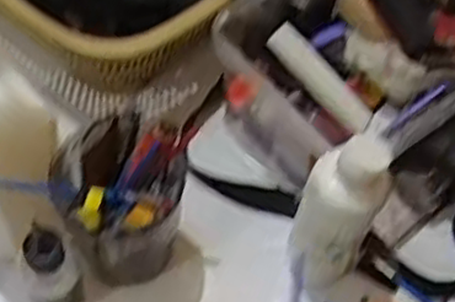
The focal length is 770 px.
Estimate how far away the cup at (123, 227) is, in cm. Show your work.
Endpoints: (120, 112), (119, 285)
Actual size ≈ 11.8 cm
Size in pixels = √((120 - 119)² + (285 - 112)²) = 173 px
Distance = focal length × actual size / size in pixels = 770 × 11.8 / 173 = 52.5 cm
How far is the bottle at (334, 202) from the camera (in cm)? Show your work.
Endpoints: (375, 135), (303, 287)
Actual size ≈ 11.0 cm
Size in pixels = √((375 - 303)² + (287 - 135)²) = 168 px
Distance = focal length × actual size / size in pixels = 770 × 11.0 / 168 = 50.4 cm
